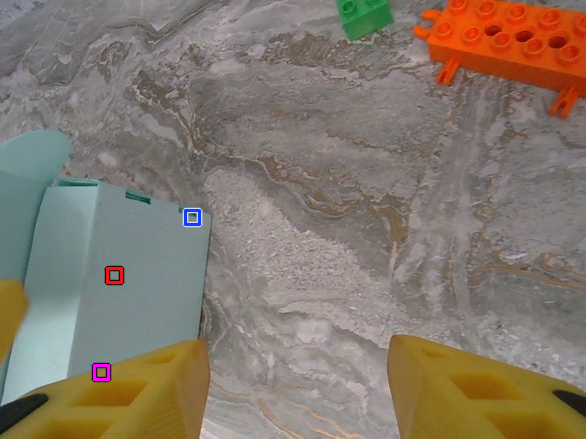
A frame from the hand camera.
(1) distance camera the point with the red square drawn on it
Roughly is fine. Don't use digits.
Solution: two hundred three millimetres
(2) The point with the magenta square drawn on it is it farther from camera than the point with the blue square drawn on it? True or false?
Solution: false
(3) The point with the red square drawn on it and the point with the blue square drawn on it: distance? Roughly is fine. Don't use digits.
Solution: seventy-four millimetres
